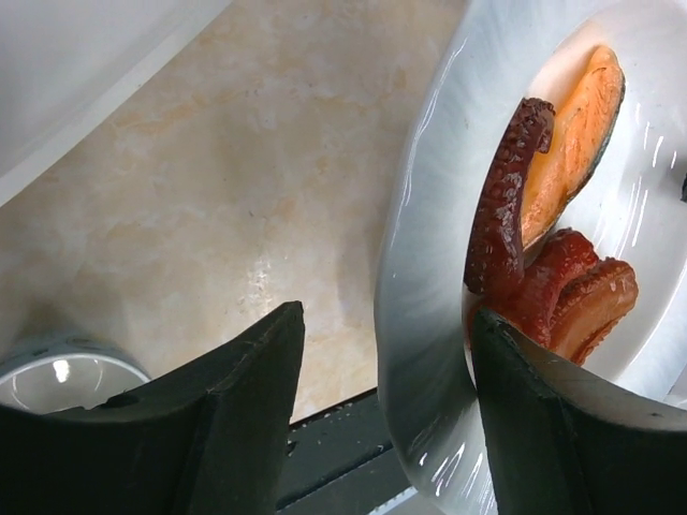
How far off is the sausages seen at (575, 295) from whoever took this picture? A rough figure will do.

7 inches.

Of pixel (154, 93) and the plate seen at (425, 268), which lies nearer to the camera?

The plate seen at (425, 268).

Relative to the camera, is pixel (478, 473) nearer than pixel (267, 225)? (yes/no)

Yes.

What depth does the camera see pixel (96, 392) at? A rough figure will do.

12 inches.

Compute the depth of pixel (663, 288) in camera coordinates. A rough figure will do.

8 inches.

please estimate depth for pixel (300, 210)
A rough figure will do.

15 inches.

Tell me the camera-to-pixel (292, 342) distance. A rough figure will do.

5 inches.

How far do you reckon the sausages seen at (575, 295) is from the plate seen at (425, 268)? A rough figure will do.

4 inches.

